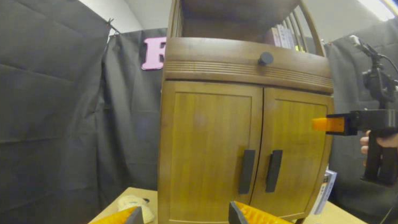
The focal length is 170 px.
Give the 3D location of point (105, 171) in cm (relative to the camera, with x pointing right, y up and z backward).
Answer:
(-76.6, -55.7, -117.8)

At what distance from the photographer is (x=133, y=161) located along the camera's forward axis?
1.22 meters

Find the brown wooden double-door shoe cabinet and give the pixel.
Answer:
(244, 86)

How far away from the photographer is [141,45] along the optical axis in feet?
4.51

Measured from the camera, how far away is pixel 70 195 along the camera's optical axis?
817 mm

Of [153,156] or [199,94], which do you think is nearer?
[199,94]

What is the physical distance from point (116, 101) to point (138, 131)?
0.33 m

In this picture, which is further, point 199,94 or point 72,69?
point 72,69

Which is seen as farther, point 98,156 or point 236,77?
point 98,156

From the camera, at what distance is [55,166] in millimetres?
761

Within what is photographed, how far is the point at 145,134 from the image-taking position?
1.24 m

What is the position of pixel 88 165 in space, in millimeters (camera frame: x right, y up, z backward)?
(-849, -467, -1058)

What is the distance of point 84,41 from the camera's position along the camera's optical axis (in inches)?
41.83

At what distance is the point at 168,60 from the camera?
1.648 feet

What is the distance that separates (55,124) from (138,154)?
0.68m

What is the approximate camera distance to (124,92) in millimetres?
1284

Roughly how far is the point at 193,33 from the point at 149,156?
3.423 ft

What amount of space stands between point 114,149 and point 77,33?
1140 millimetres
